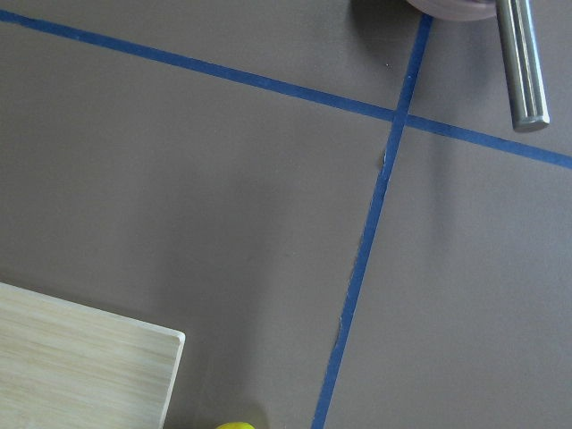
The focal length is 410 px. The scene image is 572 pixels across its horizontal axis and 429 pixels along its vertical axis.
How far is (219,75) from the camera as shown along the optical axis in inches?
14.16

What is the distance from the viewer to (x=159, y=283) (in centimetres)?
35.7

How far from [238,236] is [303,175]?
77 millimetres

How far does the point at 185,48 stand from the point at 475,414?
1.319ft

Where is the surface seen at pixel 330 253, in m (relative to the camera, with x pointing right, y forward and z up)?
(0.037, 0.356, -0.035)

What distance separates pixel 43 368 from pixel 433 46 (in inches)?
16.94

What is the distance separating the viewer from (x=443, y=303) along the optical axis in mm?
354

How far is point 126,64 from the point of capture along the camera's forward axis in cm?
36.1

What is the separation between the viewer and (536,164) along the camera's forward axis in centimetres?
35.5

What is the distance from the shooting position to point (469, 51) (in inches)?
14.09

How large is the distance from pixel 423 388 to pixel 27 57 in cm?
44.9

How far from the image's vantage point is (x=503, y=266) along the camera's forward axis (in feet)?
1.162

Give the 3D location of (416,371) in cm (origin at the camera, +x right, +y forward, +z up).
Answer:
(11.0, 35.3, -13.5)

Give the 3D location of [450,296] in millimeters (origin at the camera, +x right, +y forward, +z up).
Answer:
(140, 354, -71)

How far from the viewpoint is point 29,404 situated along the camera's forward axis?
344 mm

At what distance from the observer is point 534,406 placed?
35.2 cm

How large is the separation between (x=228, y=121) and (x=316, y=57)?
0.310 ft

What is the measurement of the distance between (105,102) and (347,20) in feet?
0.729
